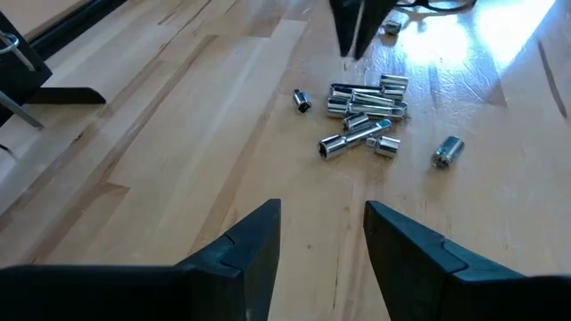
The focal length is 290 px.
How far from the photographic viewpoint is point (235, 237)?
73 mm

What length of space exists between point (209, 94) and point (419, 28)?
284mm

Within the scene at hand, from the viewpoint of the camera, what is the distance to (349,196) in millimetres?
222

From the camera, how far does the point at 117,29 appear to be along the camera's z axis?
417 mm

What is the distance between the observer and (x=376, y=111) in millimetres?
268

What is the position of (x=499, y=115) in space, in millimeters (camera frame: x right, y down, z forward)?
(198, -45, 268)

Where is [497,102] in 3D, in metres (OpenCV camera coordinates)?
(0.204, -0.060, 0.279)

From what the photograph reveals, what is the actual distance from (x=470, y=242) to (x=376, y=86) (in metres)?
0.17

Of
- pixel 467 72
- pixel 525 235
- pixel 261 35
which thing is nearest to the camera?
pixel 525 235

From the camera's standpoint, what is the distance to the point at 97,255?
20.2 cm

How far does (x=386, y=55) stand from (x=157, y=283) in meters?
0.36

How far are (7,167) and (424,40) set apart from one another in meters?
0.46

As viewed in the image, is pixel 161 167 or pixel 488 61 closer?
pixel 161 167

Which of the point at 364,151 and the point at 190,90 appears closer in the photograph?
the point at 364,151

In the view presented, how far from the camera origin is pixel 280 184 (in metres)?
0.23

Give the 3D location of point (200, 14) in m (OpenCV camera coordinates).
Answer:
(-0.133, -0.225, 0.432)

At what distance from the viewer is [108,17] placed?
44.4 centimetres

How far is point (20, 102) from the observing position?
0.913 ft

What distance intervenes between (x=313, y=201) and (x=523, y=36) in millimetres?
353

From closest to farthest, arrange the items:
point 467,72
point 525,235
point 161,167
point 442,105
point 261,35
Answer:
1. point 525,235
2. point 161,167
3. point 442,105
4. point 467,72
5. point 261,35

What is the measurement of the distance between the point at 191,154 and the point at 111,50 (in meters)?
0.24

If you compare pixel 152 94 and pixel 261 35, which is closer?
pixel 152 94

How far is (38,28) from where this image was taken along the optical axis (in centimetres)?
44.2
